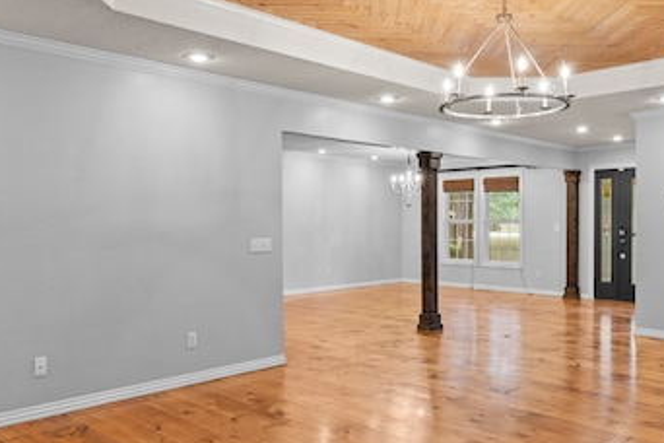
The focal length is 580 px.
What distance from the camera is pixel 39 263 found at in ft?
13.8

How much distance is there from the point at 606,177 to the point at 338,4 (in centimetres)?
718

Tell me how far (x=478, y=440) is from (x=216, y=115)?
3.36 meters

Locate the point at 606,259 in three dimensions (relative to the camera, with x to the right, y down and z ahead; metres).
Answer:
(4.65, 0.64, 9.45)

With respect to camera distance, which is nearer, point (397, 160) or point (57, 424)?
point (57, 424)

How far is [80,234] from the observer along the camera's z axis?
438 cm

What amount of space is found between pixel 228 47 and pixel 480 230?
8149 millimetres

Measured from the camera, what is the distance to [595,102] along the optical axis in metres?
5.95

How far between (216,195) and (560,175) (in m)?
7.29

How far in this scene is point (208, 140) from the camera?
5.07 meters

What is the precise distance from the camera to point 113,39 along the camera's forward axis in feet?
13.7

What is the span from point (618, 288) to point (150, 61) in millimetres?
8028

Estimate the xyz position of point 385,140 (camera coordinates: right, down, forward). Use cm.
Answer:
(62, -90, 651)

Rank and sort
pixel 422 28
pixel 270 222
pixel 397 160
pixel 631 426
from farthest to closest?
pixel 397 160, pixel 270 222, pixel 422 28, pixel 631 426

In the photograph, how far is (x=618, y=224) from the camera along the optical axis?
9.29 metres

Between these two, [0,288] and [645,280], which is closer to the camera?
[0,288]

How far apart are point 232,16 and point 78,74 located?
48.1 inches

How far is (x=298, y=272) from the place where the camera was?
35.9 feet

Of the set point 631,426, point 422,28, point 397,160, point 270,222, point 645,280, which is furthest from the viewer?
point 397,160

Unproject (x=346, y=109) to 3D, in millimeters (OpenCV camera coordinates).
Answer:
(171, -1167, 6104)

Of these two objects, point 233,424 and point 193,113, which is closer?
point 233,424

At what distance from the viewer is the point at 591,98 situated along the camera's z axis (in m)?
5.82

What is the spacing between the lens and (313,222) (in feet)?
36.7
